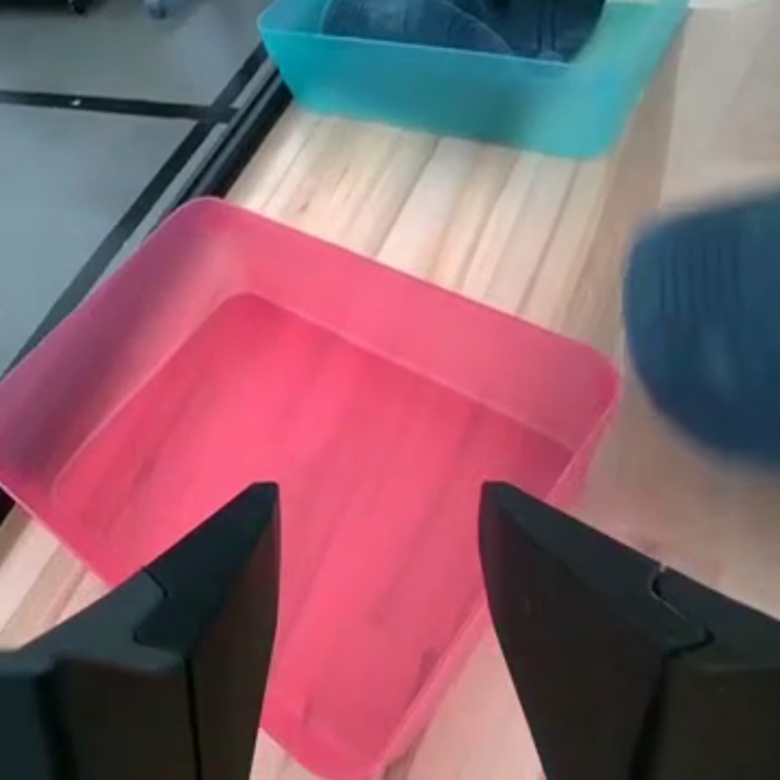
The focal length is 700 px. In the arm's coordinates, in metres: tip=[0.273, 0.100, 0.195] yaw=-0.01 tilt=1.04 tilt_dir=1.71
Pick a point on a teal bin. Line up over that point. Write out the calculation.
Teal bin: pixel (527, 105)
Spot straight below the gripper: (478, 773)
Gap right in the picture: about 0.081 m
Gap up in the picture: about 0.351 m
Picture right, in the arm's axes = (cos(yaw), sin(yaw)) = (cos(-0.01), sin(-0.01)) = (1.000, -0.010)
Picture up, in the arm's axes = (-sin(yaw), cos(yaw)) = (0.010, 1.000)
Move = gap right * picture right + gap up * picture up = 0.081 * (1.000, -0.010) + 0.351 * (0.010, 1.000) = (0.085, 0.350) m
New position = tip + move = (0.273, 0.100) + (0.085, 0.350) = (0.358, 0.450) m
Length of the move = sqrt(0.085^2 + 0.350^2) = 0.360 m
Lined up to begin with (within 0.02 m)? 0.360 >= 0.02, so no
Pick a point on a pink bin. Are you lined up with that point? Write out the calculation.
Pink bin: pixel (258, 358)
Spot straight below the gripper: (478, 773)
Gap right in the picture: about -0.094 m
Gap up in the picture: about 0.216 m
Picture right, in the arm's axes = (cos(yaw), sin(yaw)) = (cos(-0.01), sin(-0.01)) = (1.000, -0.010)
Picture up, in the arm's axes = (-sin(yaw), cos(yaw)) = (0.010, 1.000)
Move = gap right * picture right + gap up * picture up = -0.094 * (1.000, -0.010) + 0.216 * (0.010, 1.000) = (-0.092, 0.217) m
New position = tip + move = (0.273, 0.100) + (-0.092, 0.217) = (0.181, 0.317) m
Length of the move = sqrt((-0.092)^2 + 0.217^2) = 0.236 m
Lined up (within 0.02 m)? 0.236 >= 0.02, so no
